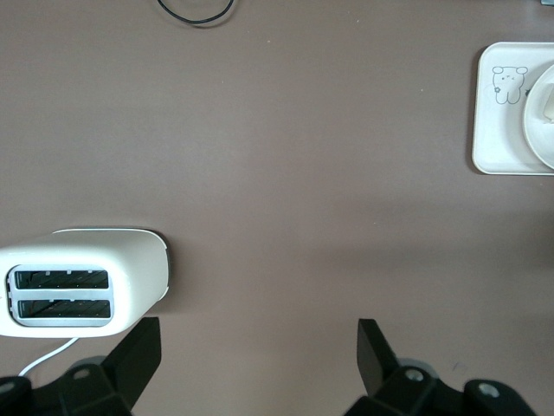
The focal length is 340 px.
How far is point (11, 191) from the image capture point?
0.60 meters

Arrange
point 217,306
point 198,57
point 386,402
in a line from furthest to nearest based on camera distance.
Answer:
point 217,306
point 198,57
point 386,402

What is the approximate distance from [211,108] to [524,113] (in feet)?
1.78

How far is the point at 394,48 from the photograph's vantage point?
0.58 m

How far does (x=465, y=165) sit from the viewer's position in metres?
0.59

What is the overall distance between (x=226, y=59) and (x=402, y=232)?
0.44 m

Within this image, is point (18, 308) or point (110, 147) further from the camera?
point (110, 147)

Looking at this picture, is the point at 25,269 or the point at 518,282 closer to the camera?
the point at 25,269

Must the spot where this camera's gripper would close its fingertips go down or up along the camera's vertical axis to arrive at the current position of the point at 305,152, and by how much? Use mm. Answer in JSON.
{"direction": "up", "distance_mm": 166}

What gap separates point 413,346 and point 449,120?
41.7 centimetres

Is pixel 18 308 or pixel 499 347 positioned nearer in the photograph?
pixel 18 308

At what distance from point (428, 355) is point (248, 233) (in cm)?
41.0

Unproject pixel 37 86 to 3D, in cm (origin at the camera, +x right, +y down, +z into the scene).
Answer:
(-42.5, -22.0, 58.4)

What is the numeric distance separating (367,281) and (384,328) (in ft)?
0.32

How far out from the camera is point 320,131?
1.935 feet

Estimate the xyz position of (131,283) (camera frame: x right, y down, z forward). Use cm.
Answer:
(-20.6, 10.0, 46.4)

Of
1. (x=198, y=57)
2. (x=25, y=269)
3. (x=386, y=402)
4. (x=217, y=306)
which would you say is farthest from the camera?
(x=217, y=306)

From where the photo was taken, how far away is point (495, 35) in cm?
57.3

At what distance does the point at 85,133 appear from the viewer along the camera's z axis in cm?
59.1

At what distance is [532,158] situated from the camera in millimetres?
590

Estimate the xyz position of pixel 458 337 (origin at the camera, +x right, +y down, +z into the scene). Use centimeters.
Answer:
(33.5, 23.6, 62.4)

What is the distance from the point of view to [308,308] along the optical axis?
0.62 m

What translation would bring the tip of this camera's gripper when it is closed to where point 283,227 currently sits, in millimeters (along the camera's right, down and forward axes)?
(17, -34, 442)

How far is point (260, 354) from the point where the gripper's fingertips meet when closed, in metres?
0.51

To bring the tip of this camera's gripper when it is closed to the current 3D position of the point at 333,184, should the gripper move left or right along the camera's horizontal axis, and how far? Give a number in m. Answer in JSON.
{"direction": "right", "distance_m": 0.106}

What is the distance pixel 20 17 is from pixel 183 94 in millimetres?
304

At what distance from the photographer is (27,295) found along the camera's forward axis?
461mm
